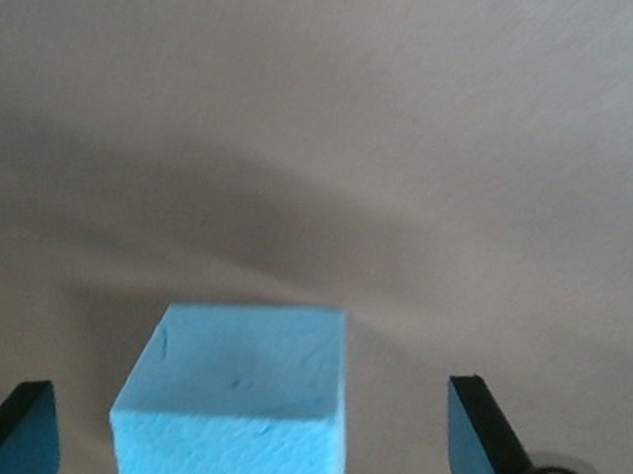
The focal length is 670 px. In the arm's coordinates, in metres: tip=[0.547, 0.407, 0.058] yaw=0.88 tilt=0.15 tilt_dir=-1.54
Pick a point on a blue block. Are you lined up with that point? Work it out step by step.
Blue block: pixel (233, 435)
Where the gripper would land: (282, 295)
Gap right in the picture ≈ -0.005 m
Gap up in the picture ≈ -0.011 m
Picture right, in the arm's axes = (cos(yaw), sin(yaw)) = (cos(0.88), sin(0.88)) = (0.637, 0.771)
Picture up, in the arm's axes = (-sin(yaw), cos(yaw)) = (-0.771, 0.637)
Move = gap right × picture right + gap up × picture up = -0.005 × (0.637, 0.771) + (-0.011) × (-0.771, 0.637) = (0.005, -0.011) m
Goal = tip + move = (0.547, 0.407) + (0.005, -0.011) = (0.552, 0.396) m
Distance to move = √(0.005² + (-0.011)²) = 0.012 m
Lined up (within 0.02 m)? 0.012 < 0.02, so yes
